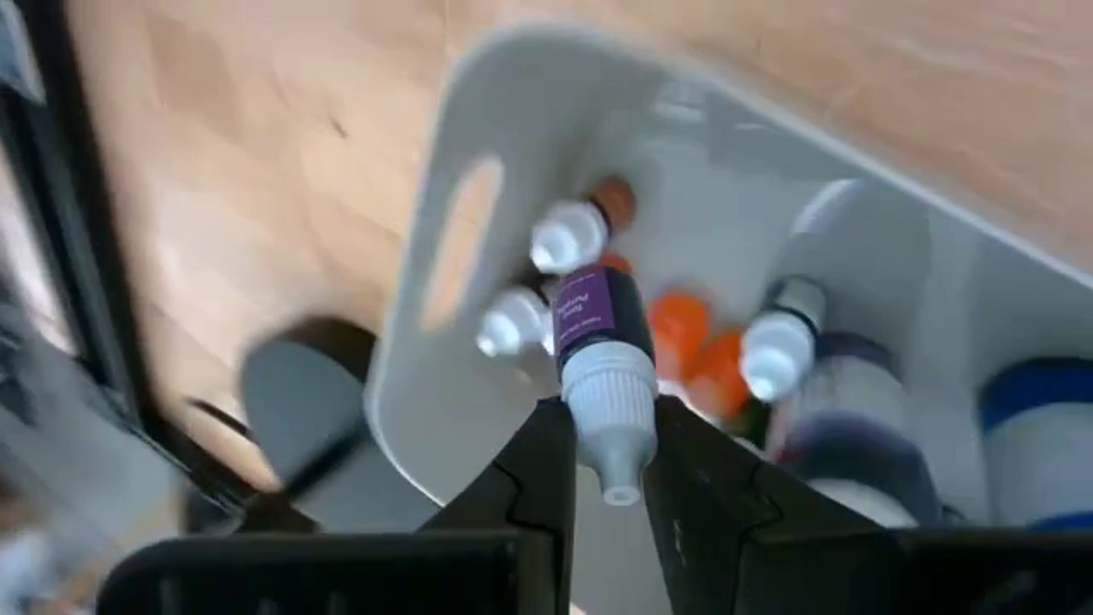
- Would a ruler show the dark white-capped dropper bottle at pixel (602, 330) as wider than 0.04m? Answer yes or no.
- no
- What's the range from the camera to the dark white-capped dropper bottle at pixel (602, 330) in meters? No need to be exact.
- about 0.10m
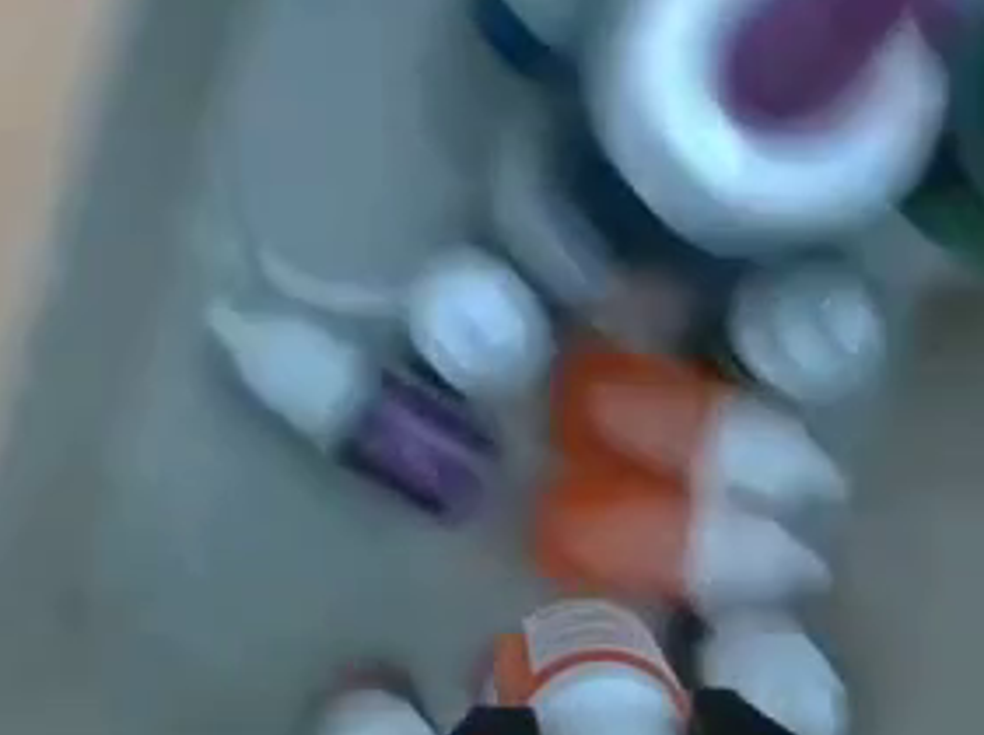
- Would a ruler show the bottle at pixel (379, 418) as wider than 0.04m? Answer yes or no.
- no
- What's the range from the camera to the bottle at pixel (379, 418) in meters? No need to be exact.
- about 0.18m
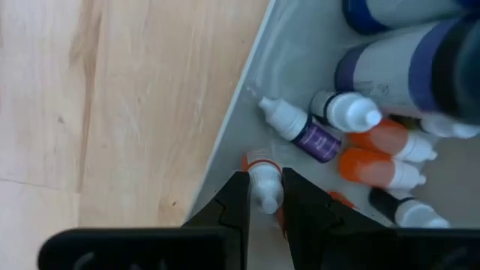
- Would a ruler show the small white-capped bottle at pixel (347, 111) as wider than 0.037m? Answer yes or no.
- no
- What's the range from the camera to the small white-capped bottle at pixel (347, 111) in meters? No need to be exact.
- about 0.10m
